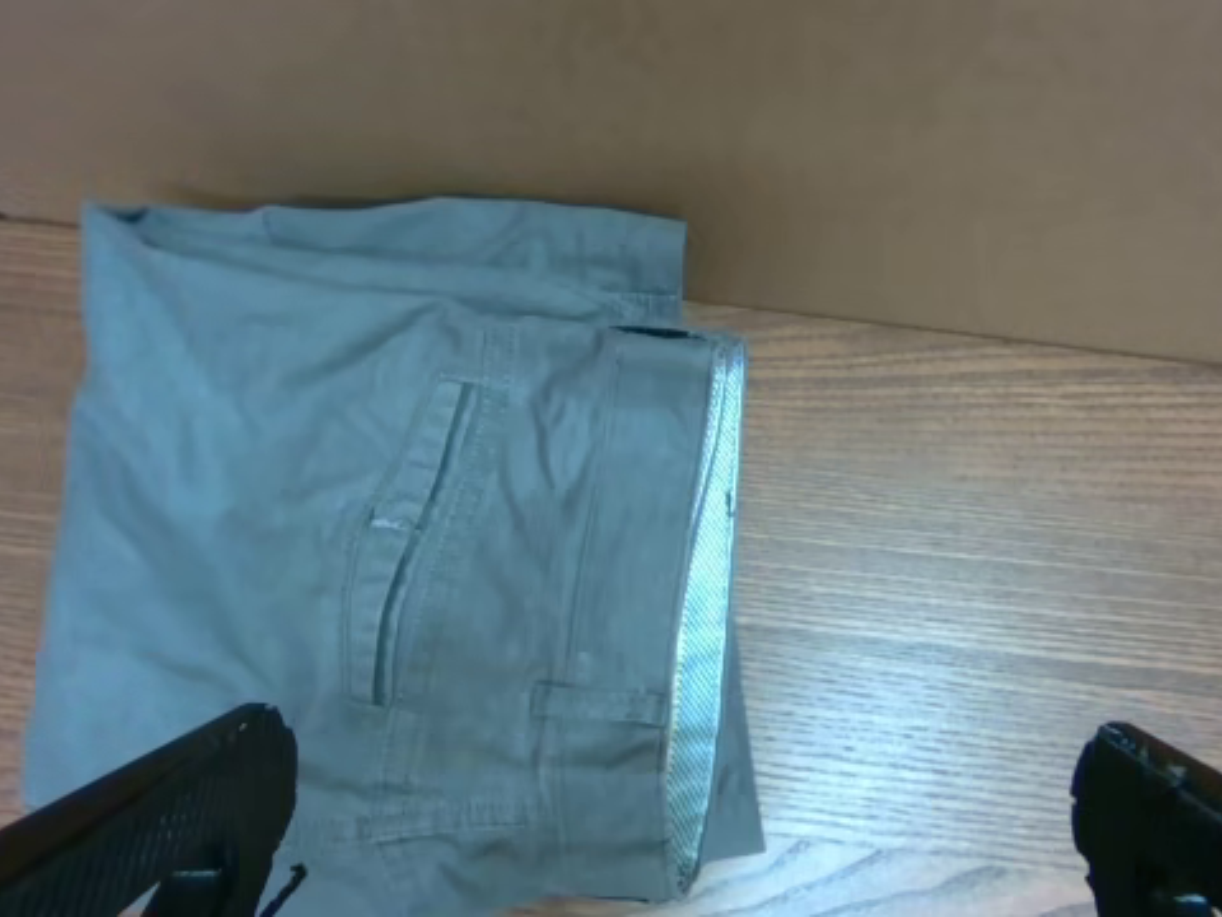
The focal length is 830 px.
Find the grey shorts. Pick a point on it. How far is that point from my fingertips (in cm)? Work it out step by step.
Where the fingertips would meet: at (682, 754), depth ≈ 9.5 cm
Grey shorts: at (400, 459), depth ≈ 32.6 cm
Forward = object depth − fingertip depth = 32.6 − 9.5 = 23.1 cm
Right of the fingertips ≈ -11.3 cm
Down from the fingertips ≈ -3.4 cm
Total distance = √(forward² + right² + down²) = √(23.1² + (-11.3)² + (-3.4)²) = 25.9 cm
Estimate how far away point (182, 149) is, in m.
0.356
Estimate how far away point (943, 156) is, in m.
0.301
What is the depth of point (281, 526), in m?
0.316
